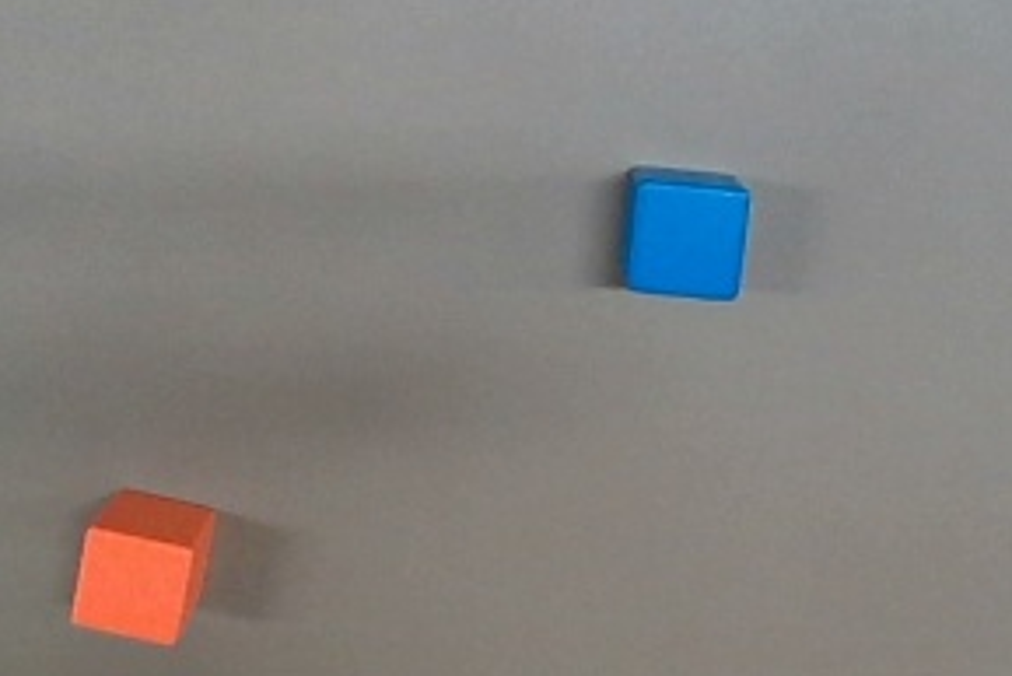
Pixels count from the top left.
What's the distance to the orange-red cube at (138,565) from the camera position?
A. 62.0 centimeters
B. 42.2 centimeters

A

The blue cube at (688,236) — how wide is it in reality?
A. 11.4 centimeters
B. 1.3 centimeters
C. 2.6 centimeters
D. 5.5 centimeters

D

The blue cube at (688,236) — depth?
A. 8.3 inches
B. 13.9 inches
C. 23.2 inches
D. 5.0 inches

C

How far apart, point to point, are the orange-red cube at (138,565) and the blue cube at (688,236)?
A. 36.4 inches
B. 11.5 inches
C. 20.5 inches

B

